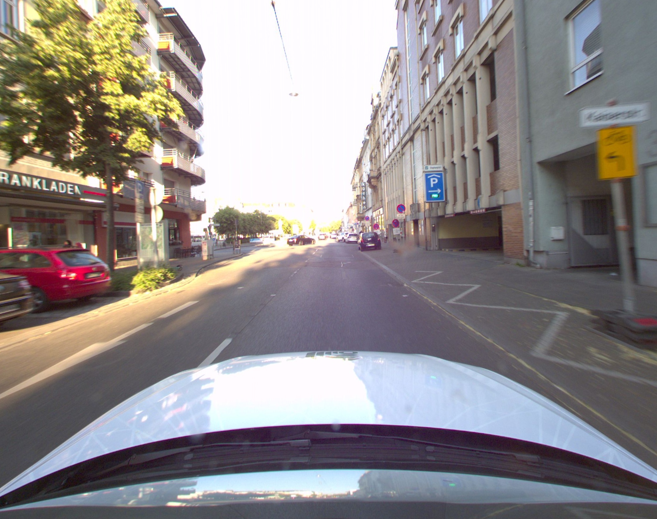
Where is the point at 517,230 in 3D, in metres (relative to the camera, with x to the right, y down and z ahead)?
(6.52, -1.03, 10.96)

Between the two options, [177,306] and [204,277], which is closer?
[177,306]

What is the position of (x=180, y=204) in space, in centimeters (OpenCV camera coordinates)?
(-1087, -401, 2298)

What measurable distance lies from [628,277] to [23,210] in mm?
20522

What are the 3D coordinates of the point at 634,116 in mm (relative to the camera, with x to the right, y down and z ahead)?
(3777, -1750, 3804)

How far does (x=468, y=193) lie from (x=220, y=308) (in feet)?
39.8

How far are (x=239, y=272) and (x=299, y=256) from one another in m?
7.77

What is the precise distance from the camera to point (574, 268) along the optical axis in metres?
9.40

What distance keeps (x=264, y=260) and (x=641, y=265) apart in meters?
17.5

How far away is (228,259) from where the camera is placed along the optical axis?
23616mm

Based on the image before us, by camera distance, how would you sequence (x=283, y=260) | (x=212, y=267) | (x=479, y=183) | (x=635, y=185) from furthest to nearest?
(x=283, y=260)
(x=212, y=267)
(x=479, y=183)
(x=635, y=185)

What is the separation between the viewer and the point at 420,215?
2283cm

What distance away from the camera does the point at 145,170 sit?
20848 mm

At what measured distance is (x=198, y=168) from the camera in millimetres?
26125

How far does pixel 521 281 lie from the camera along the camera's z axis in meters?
8.28

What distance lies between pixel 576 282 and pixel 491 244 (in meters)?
14.6

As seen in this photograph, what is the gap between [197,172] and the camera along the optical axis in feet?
84.9

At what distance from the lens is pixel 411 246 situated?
25.5 m

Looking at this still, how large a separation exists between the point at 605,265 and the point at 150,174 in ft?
80.7

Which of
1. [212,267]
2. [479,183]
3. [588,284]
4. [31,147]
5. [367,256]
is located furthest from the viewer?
[367,256]

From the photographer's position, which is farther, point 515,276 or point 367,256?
point 367,256

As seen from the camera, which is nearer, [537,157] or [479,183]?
[537,157]

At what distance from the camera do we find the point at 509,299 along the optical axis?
6652 mm
